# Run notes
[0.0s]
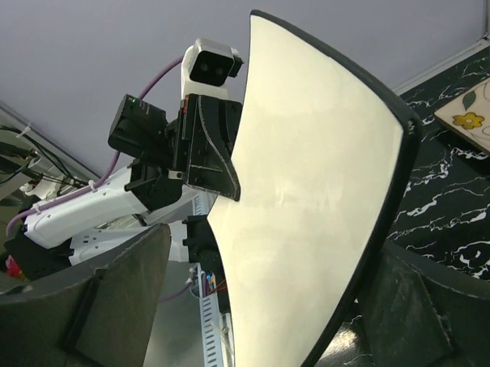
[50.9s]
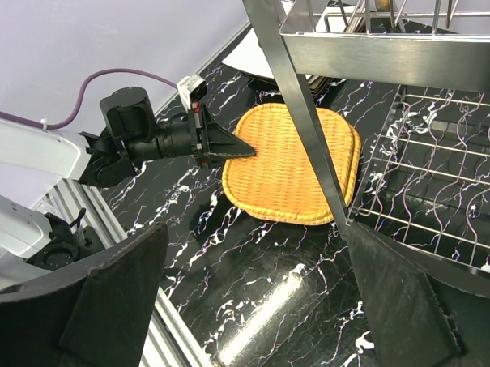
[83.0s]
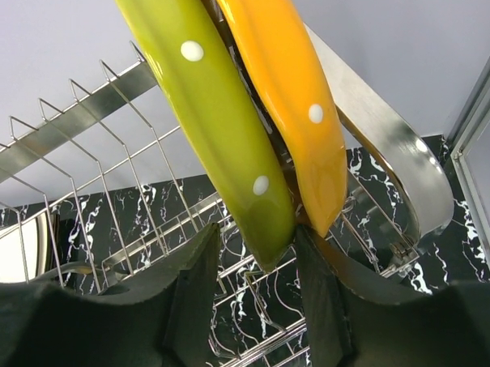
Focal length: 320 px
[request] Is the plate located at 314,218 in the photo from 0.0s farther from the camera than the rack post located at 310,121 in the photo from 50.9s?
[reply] no
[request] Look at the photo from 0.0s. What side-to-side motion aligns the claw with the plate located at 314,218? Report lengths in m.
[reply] right 0.027 meters
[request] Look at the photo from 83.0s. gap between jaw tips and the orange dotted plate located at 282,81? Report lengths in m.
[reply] 0.071 meters
